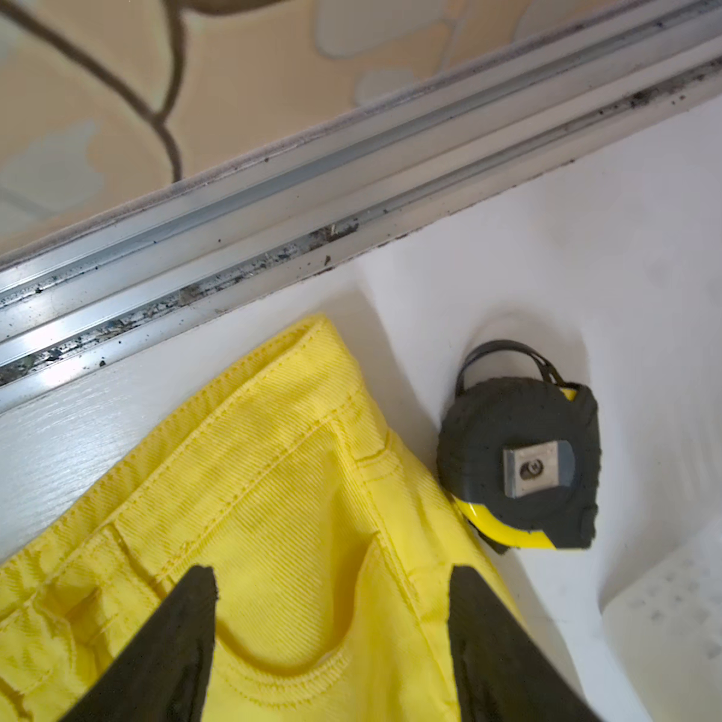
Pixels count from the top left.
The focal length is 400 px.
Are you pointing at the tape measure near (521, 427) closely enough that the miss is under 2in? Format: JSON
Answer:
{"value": false}
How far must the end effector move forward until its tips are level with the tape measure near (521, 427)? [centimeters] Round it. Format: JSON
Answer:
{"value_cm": 8}
